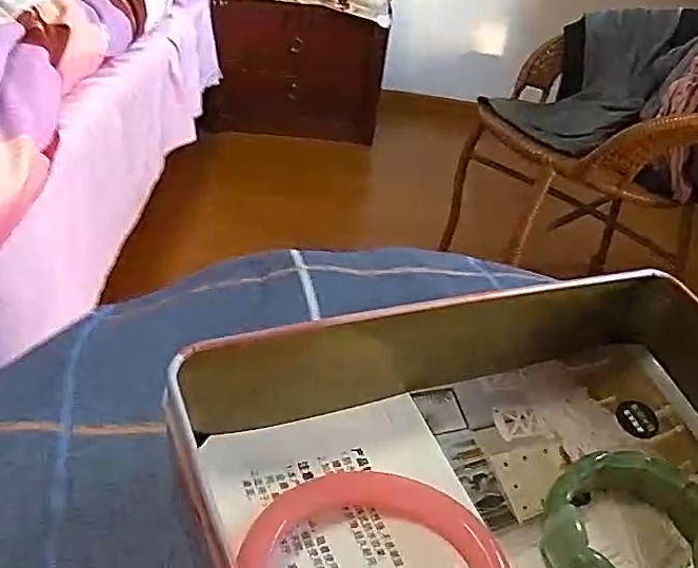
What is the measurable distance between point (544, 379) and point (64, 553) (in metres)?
0.177

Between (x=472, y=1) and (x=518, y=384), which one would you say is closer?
(x=518, y=384)

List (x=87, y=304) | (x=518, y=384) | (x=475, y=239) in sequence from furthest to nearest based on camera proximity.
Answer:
1. (x=475, y=239)
2. (x=87, y=304)
3. (x=518, y=384)

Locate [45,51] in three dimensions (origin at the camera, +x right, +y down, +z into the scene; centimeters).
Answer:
(-39.2, -32.7, 76.0)

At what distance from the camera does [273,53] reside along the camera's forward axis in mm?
1899

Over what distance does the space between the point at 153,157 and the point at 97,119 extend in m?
0.355

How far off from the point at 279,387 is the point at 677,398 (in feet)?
0.520

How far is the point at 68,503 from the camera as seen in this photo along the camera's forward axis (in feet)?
0.559

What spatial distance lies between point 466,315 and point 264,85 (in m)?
1.884

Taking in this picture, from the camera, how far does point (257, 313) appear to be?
0.253m

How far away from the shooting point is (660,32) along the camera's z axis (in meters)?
1.220

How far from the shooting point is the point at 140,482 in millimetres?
182

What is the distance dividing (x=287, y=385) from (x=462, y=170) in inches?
51.73

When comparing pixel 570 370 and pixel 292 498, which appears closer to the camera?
pixel 292 498

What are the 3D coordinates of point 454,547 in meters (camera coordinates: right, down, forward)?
(0.031, 0.075, 0.175)

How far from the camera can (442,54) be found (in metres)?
2.310

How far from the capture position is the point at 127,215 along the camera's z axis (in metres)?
1.136

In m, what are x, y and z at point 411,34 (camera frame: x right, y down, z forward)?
(0.231, -0.925, 2.258)

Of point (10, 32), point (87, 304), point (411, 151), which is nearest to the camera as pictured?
point (10, 32)

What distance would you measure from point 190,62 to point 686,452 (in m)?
1.572

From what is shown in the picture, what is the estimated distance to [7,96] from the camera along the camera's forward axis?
65.6 cm

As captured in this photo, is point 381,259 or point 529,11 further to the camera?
point 529,11

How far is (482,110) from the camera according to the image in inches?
47.28
